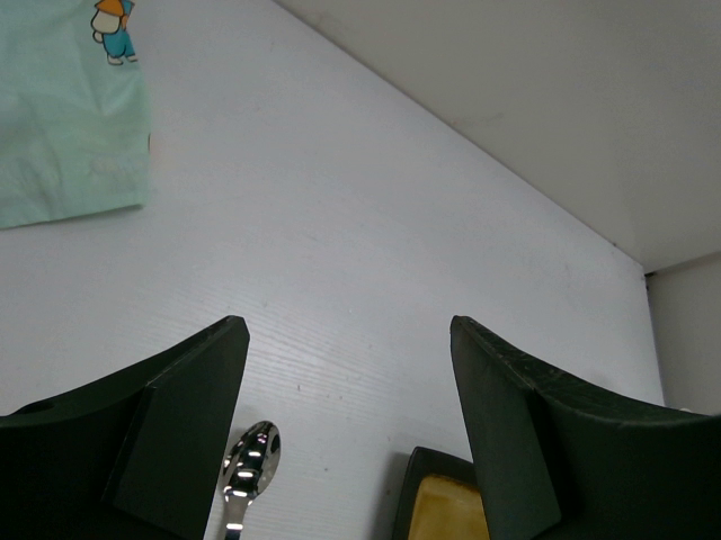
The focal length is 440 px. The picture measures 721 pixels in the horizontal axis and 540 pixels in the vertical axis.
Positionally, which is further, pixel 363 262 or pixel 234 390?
pixel 363 262

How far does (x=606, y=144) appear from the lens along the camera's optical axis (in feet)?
2.054

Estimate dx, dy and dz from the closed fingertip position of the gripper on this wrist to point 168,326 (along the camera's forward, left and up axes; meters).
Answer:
(0.190, 0.145, -0.023)

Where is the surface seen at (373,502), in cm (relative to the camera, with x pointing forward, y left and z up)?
(39.4, -0.9, -20.4)

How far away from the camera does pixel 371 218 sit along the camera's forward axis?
0.493m

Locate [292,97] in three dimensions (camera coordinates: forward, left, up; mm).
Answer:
(482, 78, 197)

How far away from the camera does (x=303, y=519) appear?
0.355 meters

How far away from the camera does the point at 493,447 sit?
0.102 m

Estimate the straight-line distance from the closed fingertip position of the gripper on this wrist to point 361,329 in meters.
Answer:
0.294

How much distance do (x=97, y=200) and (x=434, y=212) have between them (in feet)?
1.211

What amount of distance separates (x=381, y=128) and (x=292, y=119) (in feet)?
0.414

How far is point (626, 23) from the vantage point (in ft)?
1.551

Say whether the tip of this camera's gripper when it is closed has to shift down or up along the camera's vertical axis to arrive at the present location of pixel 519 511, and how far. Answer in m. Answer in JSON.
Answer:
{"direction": "down", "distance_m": 0.029}

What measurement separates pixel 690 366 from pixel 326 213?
2.477ft

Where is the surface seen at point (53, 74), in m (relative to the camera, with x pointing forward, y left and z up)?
(0.346, 0.246, 0.160)

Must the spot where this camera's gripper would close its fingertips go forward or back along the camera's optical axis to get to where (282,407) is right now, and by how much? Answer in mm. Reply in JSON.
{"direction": "forward", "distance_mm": 222}

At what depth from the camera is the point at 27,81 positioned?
334 millimetres

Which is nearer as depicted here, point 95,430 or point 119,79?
point 95,430

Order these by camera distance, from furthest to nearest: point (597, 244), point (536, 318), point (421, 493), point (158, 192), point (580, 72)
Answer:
point (597, 244) > point (536, 318) > point (580, 72) > point (421, 493) > point (158, 192)

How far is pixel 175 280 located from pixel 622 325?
72.5cm

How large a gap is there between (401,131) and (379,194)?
0.114 m

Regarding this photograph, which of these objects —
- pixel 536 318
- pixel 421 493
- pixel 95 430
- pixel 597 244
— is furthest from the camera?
pixel 597 244

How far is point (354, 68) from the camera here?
1.822 ft

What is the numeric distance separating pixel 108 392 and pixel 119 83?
1.256 feet

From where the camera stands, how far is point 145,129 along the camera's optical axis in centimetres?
37.5

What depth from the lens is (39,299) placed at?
0.298 meters

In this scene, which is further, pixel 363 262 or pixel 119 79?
pixel 363 262
